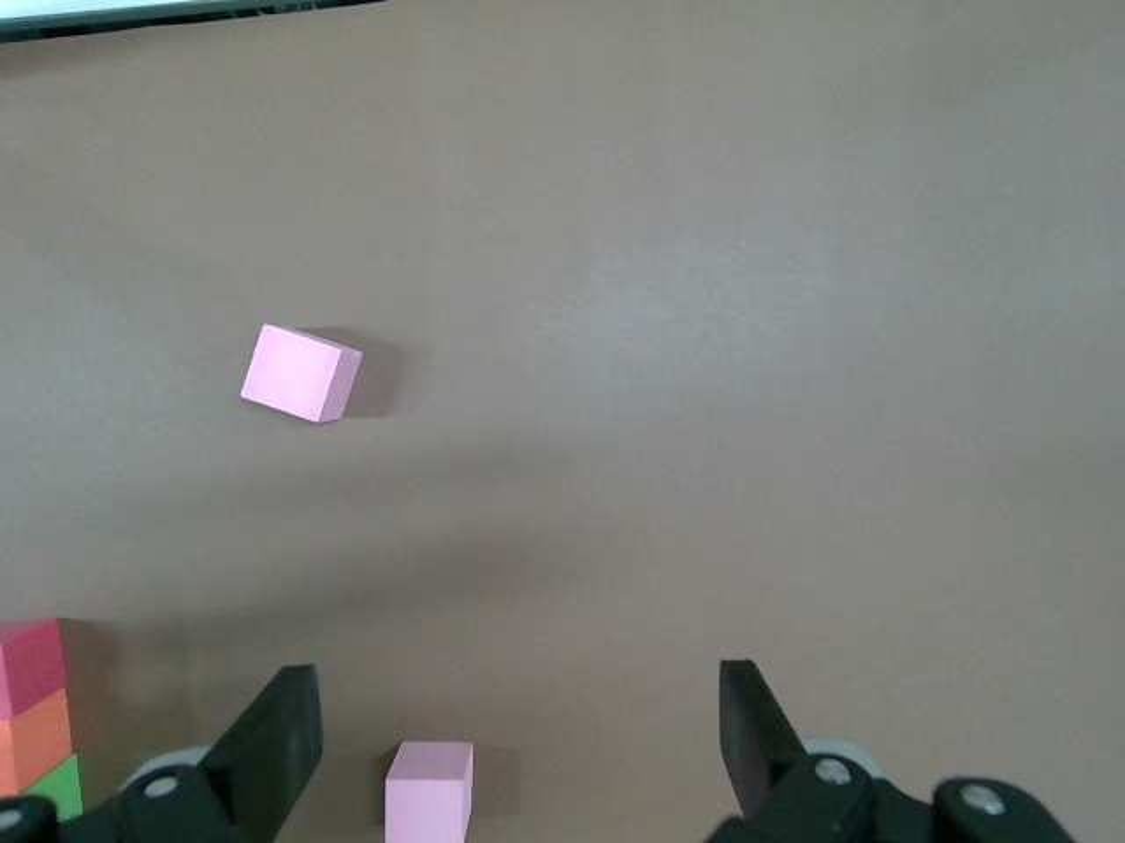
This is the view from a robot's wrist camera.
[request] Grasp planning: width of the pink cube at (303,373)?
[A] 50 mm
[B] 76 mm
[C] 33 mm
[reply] B
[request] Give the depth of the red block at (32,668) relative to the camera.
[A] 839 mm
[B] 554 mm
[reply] B
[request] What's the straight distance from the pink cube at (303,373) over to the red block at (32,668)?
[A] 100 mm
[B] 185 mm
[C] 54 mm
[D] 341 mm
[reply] D
